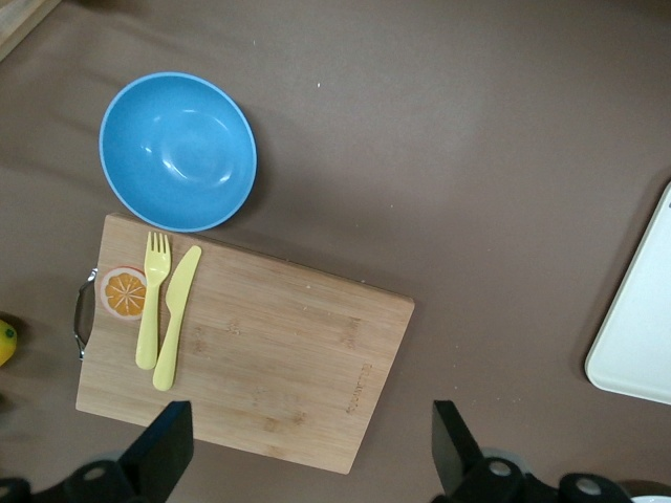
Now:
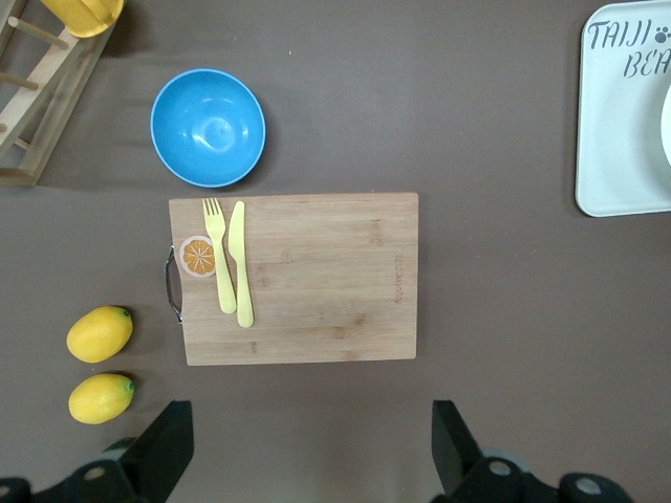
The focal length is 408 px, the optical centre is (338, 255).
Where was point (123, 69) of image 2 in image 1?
[91, 27]
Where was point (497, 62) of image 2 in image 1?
[561, 184]
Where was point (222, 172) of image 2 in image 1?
[184, 211]
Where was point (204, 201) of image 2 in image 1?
[151, 233]
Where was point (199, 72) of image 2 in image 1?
[186, 79]
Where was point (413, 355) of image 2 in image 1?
[346, 471]
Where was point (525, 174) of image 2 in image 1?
[542, 318]
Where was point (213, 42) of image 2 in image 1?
[223, 35]
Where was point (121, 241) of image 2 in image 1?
[31, 241]
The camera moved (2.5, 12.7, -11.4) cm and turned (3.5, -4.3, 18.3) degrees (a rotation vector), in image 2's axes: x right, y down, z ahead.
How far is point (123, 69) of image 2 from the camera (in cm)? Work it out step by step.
Same point in image 1: (91, 27)
Lens distortion: small
Without the rotation = (91, 27) rotated by (-3.5, 4.3, -18.3) degrees = (86, 145)
Shift in y = 145 − 69 = 76 px
Pixels from centre = 145 − 255 = -110 px
Depth = (focal length × move down − pixels from centre × move ahead) ÷ shift = (408 × 12.7 − (-110) × (-11.4)) ÷ 76 = (5181.6 − 1254) ÷ 76 = 3927.6 ÷ 76 = 51.7 cm
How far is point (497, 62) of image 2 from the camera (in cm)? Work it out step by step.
Same point in image 1: (561, 184)
Lens distortion: small
Without the rotation = (561, 184) rotated by (-3.5, 4.3, -18.3) degrees = (567, 134)
Shift in y = 134 − 62 = 72 px
Pixels from centre = 134 − 255 = -121 px
Depth = (focal length × move down − pixels from centre × move ahead) ÷ shift = (408 × 12.7 − (-121) × (-11.4)) ÷ 72 = (5181.6 − 1379.4) ÷ 72 = 3802.2 ÷ 72 = 52.8 cm
